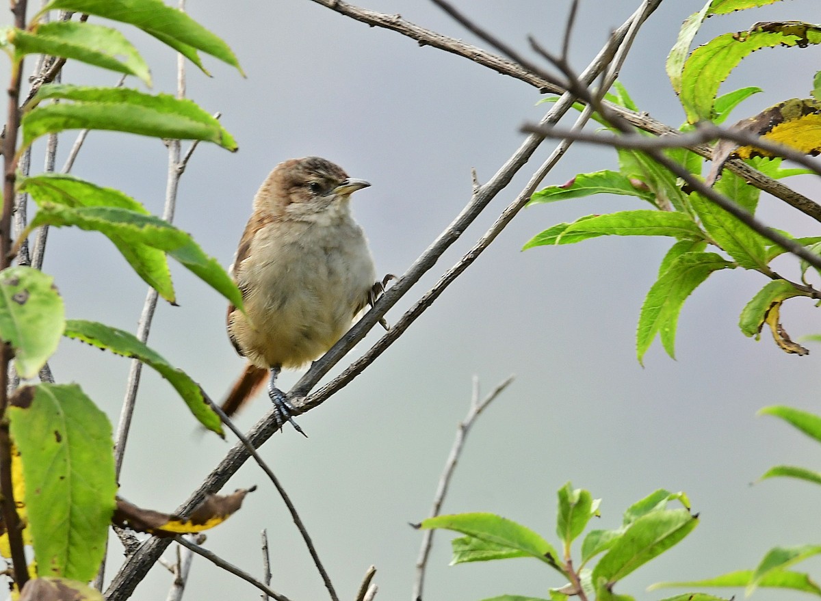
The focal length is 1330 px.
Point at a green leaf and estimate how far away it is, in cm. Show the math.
Location: (143, 236)
Opposite edges: (44, 202), (241, 295)
Apparent size = √((241 − 44)² + (295 − 202)²) = 218 px
Physical size ≈ 7.5 cm
Distance = focal length × physical size ÷ apparent size = 1330 × 7.5 ÷ 218 = 45.8 cm
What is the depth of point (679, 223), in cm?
56.3
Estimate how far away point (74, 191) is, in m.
0.480
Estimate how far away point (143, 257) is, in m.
0.484
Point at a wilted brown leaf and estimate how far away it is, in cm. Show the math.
Location: (179, 524)
Opposite edges: (113, 522), (254, 489)
Apparent size = √((254 − 113)² + (522 − 489)²) = 145 px
Physical size ≈ 5.3 cm
Distance = focal length × physical size ÷ apparent size = 1330 × 5.3 ÷ 145 = 48.6 cm
